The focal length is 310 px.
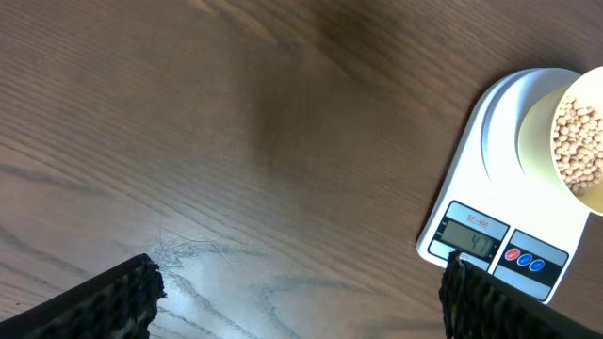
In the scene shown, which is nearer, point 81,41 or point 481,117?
point 81,41

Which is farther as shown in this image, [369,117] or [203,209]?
[369,117]

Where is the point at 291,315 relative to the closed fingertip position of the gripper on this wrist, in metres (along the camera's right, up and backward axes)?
(-0.010, -0.099, -0.183)

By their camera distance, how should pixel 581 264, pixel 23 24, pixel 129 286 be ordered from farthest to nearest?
pixel 581 264 → pixel 23 24 → pixel 129 286

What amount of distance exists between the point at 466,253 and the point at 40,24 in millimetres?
424

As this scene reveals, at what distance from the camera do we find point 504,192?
286mm

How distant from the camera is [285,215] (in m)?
0.278

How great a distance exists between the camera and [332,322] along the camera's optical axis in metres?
0.283

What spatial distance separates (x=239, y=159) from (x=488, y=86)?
26.0cm

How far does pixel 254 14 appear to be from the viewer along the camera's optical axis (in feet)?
0.908

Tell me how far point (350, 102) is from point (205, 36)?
144 millimetres

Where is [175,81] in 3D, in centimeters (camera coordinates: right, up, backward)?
(-11.2, 7.8, -26.6)

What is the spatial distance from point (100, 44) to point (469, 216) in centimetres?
36.1

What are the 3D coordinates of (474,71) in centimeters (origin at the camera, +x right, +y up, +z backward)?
(17.3, 10.1, -30.8)

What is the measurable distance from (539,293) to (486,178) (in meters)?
0.130

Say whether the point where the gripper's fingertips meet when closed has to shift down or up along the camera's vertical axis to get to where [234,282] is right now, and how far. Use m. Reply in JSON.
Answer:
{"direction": "down", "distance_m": 0.066}

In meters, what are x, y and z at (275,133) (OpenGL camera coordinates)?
(-0.026, 0.033, -0.278)

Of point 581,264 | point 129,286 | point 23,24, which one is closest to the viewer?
point 129,286

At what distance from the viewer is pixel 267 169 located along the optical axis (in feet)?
0.907

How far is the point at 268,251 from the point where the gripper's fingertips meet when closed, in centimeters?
18.7

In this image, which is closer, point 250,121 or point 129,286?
point 129,286

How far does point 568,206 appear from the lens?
0.969 ft

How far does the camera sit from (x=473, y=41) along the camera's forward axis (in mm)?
309

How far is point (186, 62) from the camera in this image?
267 mm

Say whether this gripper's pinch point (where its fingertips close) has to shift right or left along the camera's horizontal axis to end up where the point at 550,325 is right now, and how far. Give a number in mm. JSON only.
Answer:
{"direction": "right", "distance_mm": 50}

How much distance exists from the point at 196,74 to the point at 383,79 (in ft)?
0.569

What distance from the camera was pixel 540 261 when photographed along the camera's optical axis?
295mm
